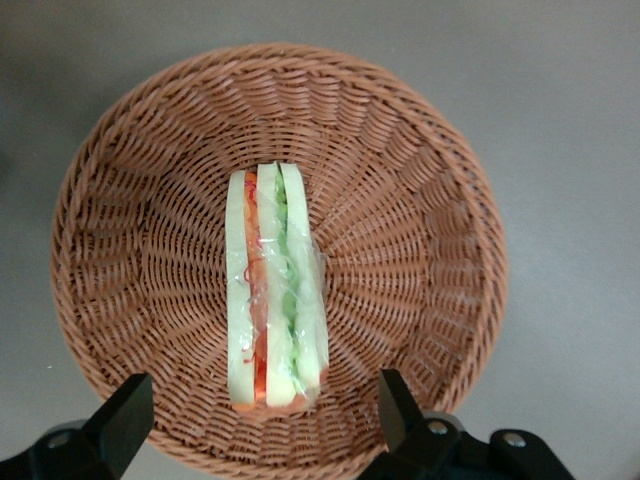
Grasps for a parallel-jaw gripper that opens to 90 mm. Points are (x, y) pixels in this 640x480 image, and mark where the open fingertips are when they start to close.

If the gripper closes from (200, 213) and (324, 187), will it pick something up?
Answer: No

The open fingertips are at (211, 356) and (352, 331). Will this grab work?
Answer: Yes

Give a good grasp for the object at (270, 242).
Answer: [[221, 312], [334, 292]]

